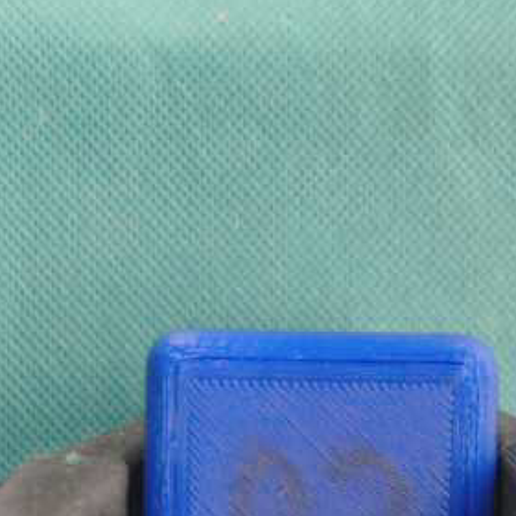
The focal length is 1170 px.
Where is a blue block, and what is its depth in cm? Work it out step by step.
Position in the image: (317, 498)
Opposite edges: (146, 497), (492, 503)
Apparent size = sqrt((492 - 146)^2 + (503 - 497)^2) = 346 px
Physical size ≈ 3.9 cm
Depth = focal length * physical size / apparent size = 1170 * 3.9 / 346 = 13.2 cm
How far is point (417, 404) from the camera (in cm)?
13.1
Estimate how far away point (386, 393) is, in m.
0.131
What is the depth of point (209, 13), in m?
0.183
